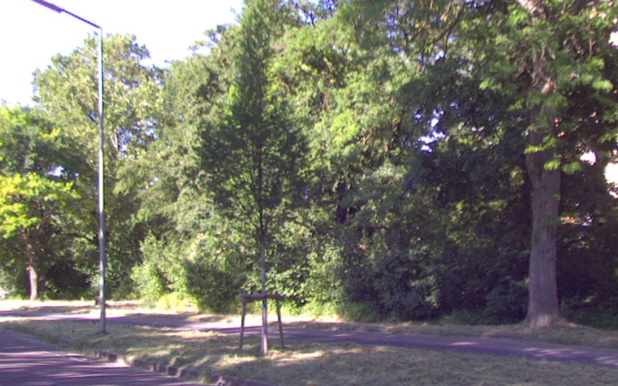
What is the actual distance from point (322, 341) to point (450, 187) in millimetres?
5449

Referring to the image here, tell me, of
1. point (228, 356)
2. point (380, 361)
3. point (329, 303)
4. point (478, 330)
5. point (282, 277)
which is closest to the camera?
point (380, 361)

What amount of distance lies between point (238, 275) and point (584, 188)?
1487 centimetres

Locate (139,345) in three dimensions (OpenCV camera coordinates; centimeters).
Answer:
(-406, 355, 1659)

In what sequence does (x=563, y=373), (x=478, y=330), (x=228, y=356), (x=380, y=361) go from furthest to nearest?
(x=478, y=330) → (x=228, y=356) → (x=380, y=361) → (x=563, y=373)

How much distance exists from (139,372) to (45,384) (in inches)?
107

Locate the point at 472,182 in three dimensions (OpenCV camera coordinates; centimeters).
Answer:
(443, -26, 1886)

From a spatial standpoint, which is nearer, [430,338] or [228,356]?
[228,356]

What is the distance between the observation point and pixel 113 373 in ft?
44.8

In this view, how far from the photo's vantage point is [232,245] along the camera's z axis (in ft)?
89.5

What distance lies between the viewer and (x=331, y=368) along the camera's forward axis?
11.5 meters

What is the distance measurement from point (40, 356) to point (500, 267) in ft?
39.7

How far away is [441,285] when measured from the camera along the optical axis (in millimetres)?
20199

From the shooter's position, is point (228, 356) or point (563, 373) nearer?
point (563, 373)

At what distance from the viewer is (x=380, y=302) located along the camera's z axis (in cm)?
2158

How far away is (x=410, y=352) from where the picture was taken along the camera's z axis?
13.3 m

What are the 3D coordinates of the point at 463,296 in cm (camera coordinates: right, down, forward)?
(455, 295, 2018)

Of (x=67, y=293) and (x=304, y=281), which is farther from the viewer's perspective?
(x=67, y=293)

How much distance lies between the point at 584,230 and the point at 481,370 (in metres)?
13.0

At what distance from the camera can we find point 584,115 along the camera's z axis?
17.5 m

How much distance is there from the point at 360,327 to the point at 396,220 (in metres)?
4.95

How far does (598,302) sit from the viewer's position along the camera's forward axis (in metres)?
19.2

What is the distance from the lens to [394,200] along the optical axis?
20.6 m
